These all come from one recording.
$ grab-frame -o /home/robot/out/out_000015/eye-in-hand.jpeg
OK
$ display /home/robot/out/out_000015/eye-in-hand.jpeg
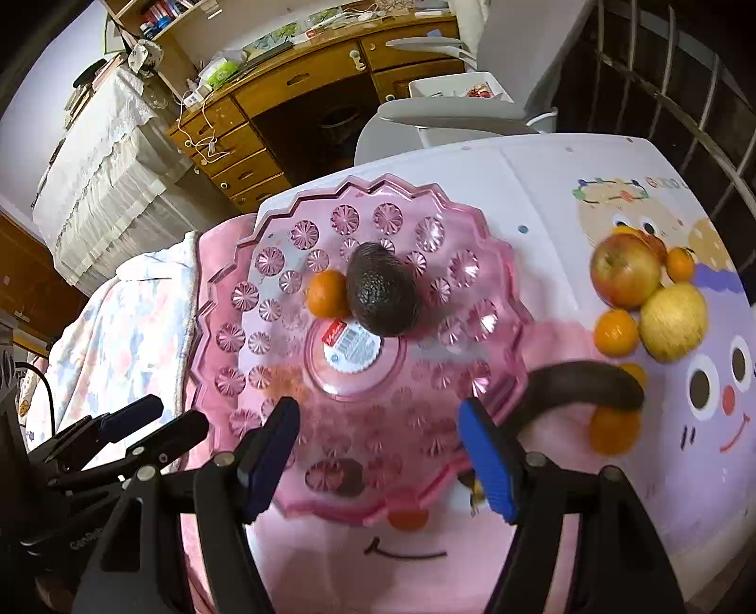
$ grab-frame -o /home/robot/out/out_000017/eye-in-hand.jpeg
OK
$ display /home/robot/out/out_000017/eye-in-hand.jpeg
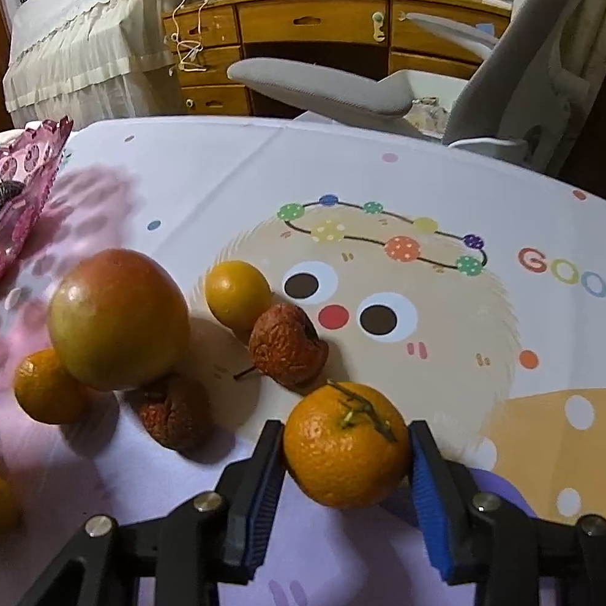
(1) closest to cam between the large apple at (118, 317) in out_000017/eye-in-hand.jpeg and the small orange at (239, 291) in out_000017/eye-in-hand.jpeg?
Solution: large apple
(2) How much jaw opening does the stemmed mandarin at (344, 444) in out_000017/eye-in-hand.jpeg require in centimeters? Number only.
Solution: 3.7
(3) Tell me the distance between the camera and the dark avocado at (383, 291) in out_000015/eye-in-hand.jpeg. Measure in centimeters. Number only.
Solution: 20.7
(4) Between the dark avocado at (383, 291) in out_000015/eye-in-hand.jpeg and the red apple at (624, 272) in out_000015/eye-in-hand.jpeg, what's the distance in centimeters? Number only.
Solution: 19.0
